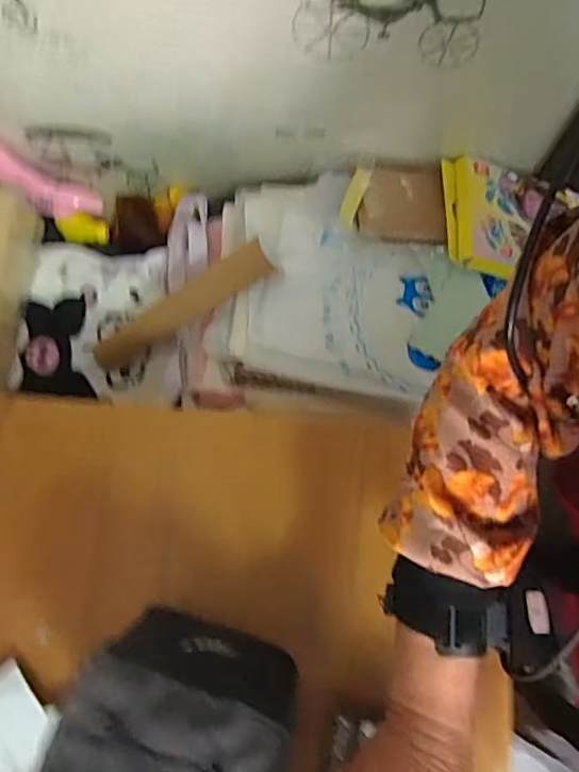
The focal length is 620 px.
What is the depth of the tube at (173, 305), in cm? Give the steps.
Edges: (96, 362), (265, 254)
Actual size ≈ 25.9 cm
Size in the image = sqrt((265 - 96)^2 + (362 - 254)^2) = 201 px
Distance = focal length * actual size / size in the image = 620 * 25.9 / 201 = 79.9 cm
